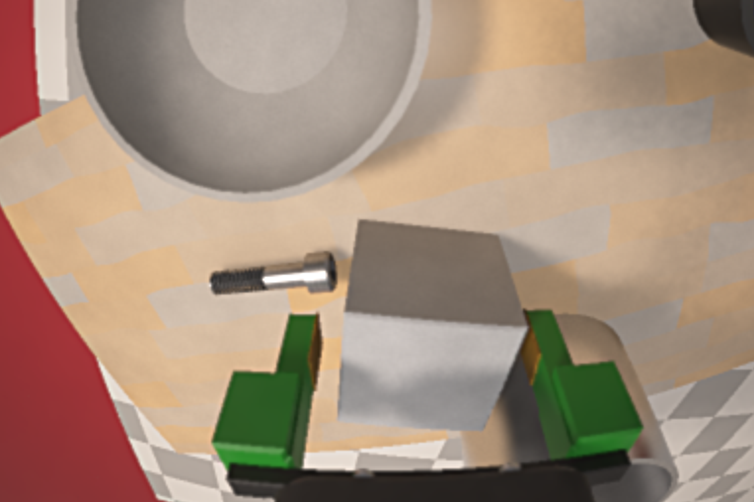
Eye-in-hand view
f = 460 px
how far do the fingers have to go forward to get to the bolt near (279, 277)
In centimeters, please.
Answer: 2.1 cm
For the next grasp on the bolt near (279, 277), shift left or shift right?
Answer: left
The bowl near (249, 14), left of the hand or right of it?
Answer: left
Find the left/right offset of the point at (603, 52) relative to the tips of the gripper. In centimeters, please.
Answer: right 6.0 cm
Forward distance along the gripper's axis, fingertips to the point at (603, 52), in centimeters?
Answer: 3.0 cm
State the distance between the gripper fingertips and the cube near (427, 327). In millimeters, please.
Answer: 29 mm
